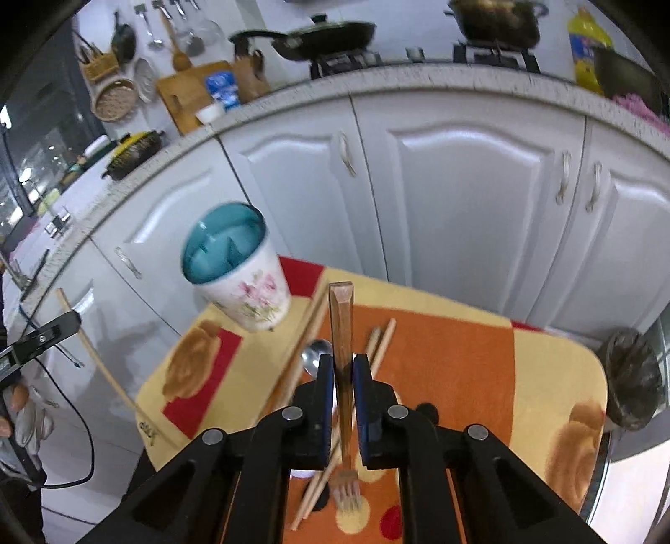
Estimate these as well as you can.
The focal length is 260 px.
The distance from the camera to pixel x=467, y=380 is 22.8 centimetres.
Pixel x=462, y=338 has a depth from the camera of 25.9 centimetres.
Looking through the camera, pixel x=256, y=367 is about 30.5 centimetres away.
The camera sees pixel x=215, y=406 at a depth of 27.8 centimetres.
Pixel x=467, y=380 lies at a distance from pixel x=543, y=279 of about 45.3 centimetres.
Going straight from pixel x=462, y=338 to pixel x=384, y=247 covers 46.0 centimetres.
From where the picture was taken, pixel x=384, y=247 is about 68.3 centimetres away.
The camera depth at pixel x=302, y=405 is 8.5 centimetres.
